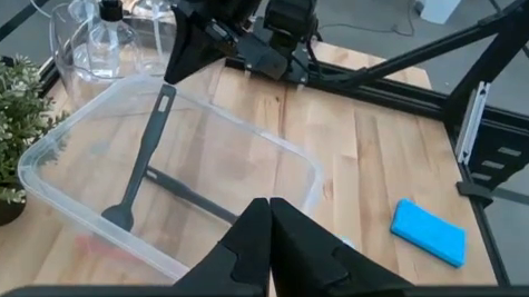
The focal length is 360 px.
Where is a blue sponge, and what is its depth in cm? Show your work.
Pixel: (419, 227)
Opposite edges: (394, 213), (465, 251)
Span in the image = √((465 - 394)² + (251 - 213)²) = 81 px
Actual span ≈ 10.9 cm
Distance from the camera = focal length · actual span / span in the image = 360 · 10.9 / 81 = 48.4 cm
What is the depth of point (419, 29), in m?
3.02
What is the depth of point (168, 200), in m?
0.49
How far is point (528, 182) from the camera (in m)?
1.98
